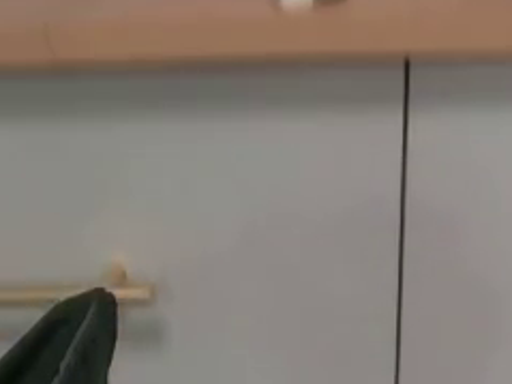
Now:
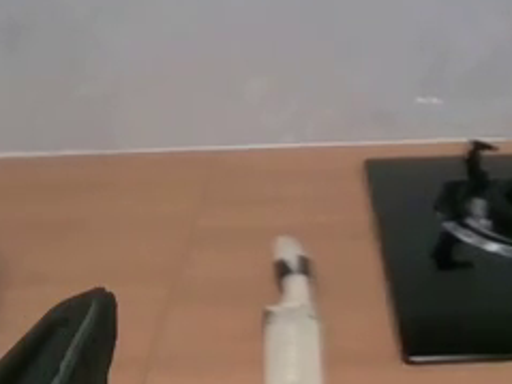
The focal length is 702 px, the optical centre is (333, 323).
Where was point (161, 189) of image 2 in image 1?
out of view
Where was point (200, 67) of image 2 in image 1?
out of view
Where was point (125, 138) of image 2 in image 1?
out of view
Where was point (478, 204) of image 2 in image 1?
out of view
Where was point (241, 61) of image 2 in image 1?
out of view
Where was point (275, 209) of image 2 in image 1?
out of view
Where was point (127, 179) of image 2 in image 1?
out of view
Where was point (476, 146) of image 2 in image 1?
out of view
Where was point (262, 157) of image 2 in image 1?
out of view
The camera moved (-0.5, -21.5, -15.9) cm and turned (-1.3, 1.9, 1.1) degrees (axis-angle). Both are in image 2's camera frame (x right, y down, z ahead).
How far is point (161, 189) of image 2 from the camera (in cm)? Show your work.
Same point in image 1: out of view, so can't triangulate
Depth ≈ 77.7 cm
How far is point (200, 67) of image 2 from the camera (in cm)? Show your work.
Same point in image 1: out of view, so can't triangulate
Depth ≈ 86.4 cm
